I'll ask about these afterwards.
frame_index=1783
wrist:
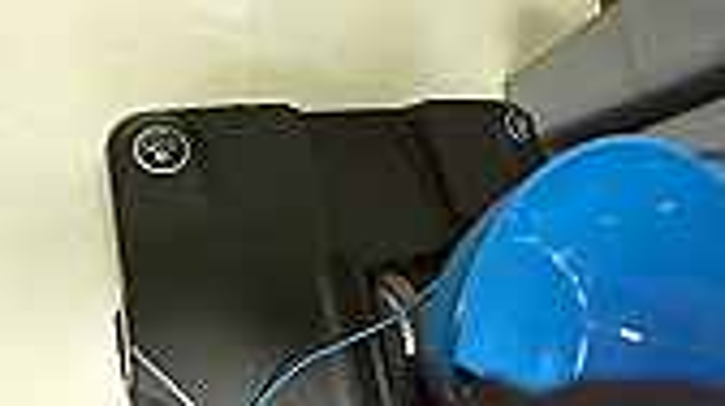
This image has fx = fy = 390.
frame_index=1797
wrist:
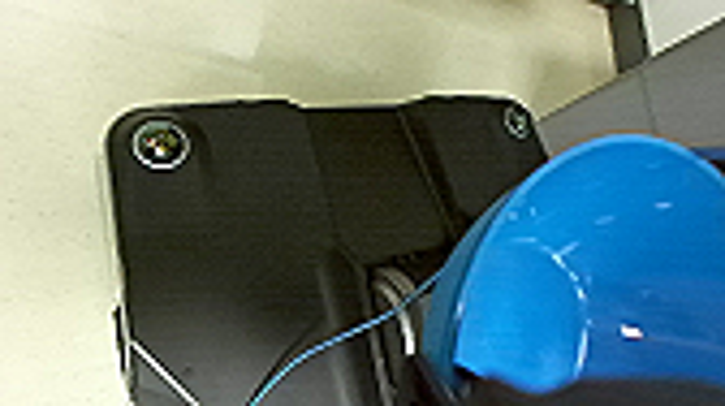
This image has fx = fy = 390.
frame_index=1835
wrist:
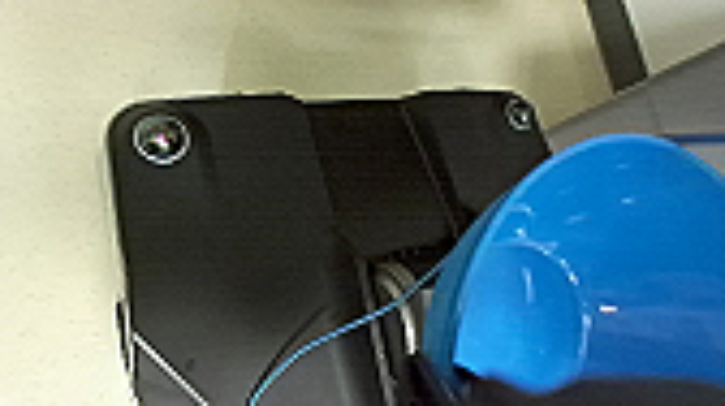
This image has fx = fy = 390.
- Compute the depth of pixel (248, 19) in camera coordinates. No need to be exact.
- 82 cm
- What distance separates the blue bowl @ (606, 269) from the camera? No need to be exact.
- 19 cm
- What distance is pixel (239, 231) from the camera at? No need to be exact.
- 43 cm
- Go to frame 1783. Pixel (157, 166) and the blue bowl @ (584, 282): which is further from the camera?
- pixel (157, 166)
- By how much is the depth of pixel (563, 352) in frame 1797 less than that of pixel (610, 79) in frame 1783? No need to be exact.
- 65 cm
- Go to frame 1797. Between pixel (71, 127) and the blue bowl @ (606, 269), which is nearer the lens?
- the blue bowl @ (606, 269)
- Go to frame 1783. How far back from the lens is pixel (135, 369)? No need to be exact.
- 37 cm
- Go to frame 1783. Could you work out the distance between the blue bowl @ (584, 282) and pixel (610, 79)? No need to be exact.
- 83 cm
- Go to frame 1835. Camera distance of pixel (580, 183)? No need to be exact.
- 17 cm
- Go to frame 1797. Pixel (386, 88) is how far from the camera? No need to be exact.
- 93 cm
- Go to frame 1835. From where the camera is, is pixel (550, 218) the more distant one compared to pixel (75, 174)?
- no
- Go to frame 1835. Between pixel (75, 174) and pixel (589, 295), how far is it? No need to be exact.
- 74 cm
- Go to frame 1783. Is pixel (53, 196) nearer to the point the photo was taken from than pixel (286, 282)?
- no
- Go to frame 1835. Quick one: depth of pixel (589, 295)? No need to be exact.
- 19 cm
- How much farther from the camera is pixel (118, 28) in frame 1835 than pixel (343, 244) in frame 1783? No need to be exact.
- 22 cm
